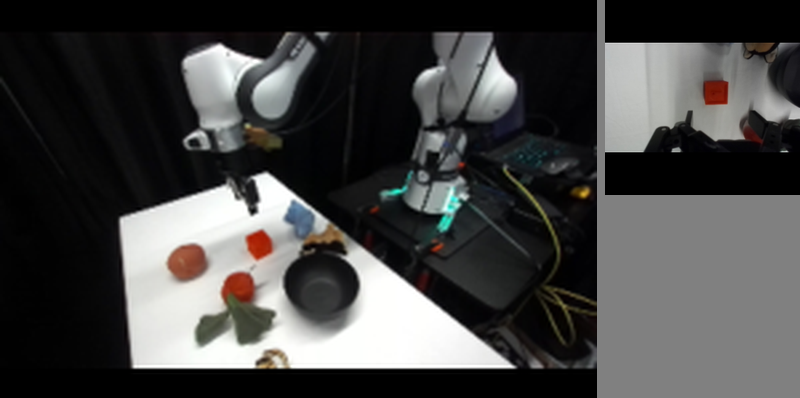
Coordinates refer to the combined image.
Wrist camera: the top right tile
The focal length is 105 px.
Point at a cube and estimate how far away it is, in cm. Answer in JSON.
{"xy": [715, 92], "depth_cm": 25.2}
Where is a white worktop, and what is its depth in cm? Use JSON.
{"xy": [657, 87], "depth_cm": 30.0}
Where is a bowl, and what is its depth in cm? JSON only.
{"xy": [788, 71], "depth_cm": 26.7}
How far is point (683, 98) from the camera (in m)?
0.307
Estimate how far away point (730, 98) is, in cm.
30.7
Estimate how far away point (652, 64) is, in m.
0.286
